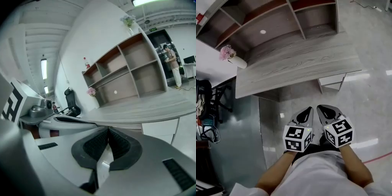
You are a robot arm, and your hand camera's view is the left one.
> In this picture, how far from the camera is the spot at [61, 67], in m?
I'd estimate 1.770 meters.
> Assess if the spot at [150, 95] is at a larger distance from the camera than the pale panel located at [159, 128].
yes
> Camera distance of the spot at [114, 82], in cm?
I'd say 70.5 centimeters.
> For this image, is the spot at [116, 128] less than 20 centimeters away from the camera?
yes
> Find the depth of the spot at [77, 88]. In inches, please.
It's about 55.5 inches away.
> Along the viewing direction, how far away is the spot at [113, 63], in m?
Roughly 0.622 meters.
